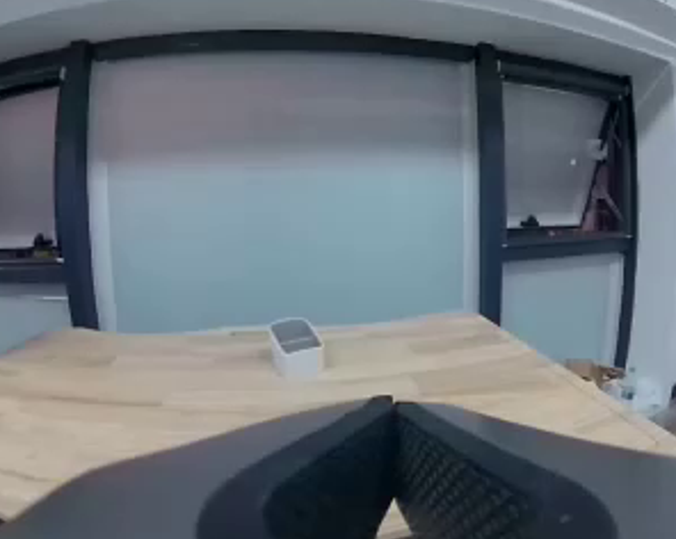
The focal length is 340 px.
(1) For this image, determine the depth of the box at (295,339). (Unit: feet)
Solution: 2.6 feet
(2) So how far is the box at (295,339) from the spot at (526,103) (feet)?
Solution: 5.1 feet
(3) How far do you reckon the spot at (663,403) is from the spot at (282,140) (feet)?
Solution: 7.8 feet
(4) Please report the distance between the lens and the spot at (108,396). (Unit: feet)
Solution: 2.1 feet
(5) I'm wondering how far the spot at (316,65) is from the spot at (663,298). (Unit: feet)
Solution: 6.7 feet
